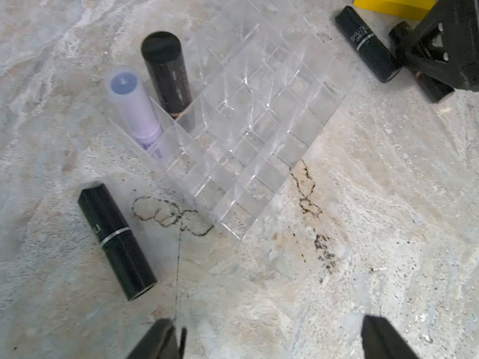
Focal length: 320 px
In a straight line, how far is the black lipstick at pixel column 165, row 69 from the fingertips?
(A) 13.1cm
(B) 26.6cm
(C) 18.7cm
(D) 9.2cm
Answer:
A
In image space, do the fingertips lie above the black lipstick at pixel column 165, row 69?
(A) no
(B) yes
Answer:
A
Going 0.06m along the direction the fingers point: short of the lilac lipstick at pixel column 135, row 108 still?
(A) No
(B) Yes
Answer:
B
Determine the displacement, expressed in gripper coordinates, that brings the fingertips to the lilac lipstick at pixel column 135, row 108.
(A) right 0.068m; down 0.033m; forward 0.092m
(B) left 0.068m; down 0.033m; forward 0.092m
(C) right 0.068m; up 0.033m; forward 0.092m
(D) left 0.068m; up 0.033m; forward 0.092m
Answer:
D
